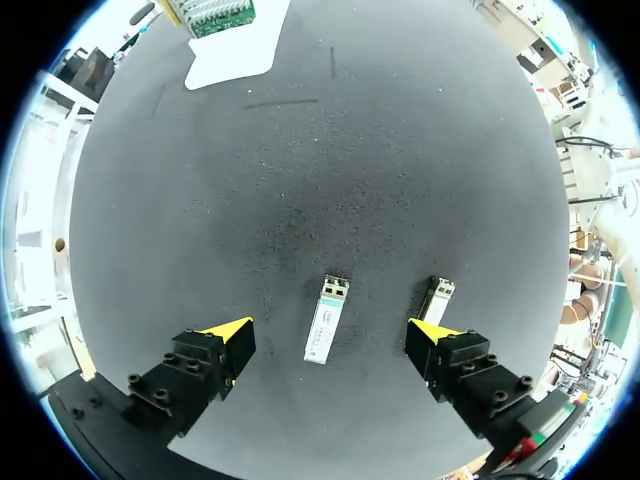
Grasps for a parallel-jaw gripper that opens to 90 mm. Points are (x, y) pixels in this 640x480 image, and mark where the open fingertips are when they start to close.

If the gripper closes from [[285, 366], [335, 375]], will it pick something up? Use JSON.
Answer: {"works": false, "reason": "misses"}

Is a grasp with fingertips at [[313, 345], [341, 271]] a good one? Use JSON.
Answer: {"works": false, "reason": "finger_hits_object"}

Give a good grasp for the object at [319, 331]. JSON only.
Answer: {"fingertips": [[294, 315], [352, 328]]}

